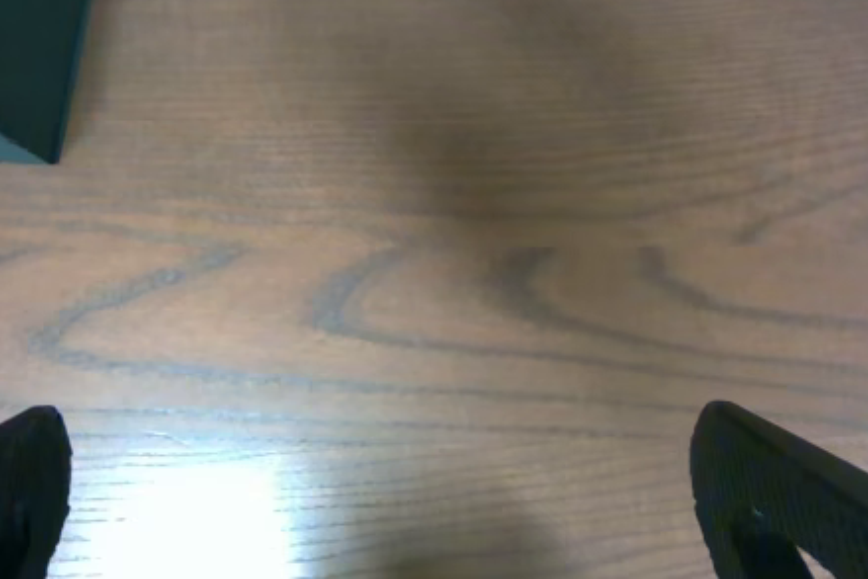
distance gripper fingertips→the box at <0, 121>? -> 10.1 inches
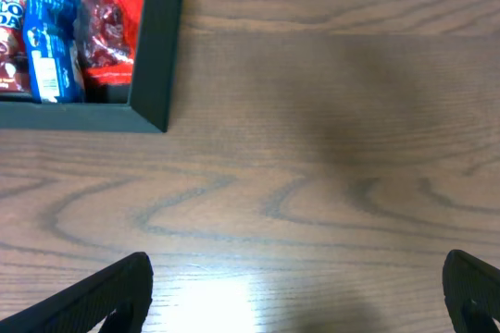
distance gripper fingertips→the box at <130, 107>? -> 8.7 inches
